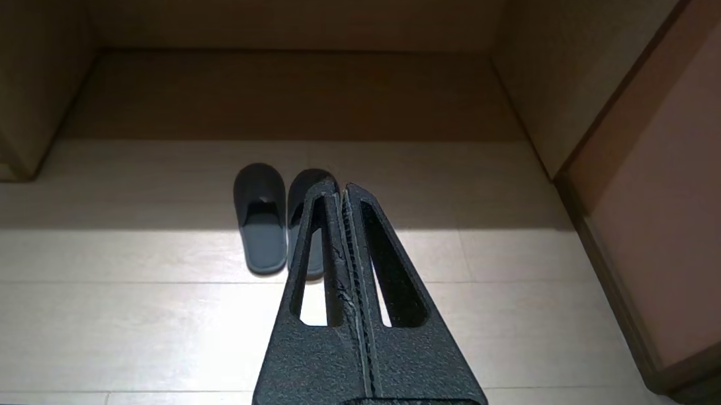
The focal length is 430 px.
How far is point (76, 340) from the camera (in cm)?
73.5
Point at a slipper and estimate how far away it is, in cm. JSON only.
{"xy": [259, 183], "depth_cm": 90.8}
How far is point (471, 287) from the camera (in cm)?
81.5
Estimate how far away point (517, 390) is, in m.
0.699
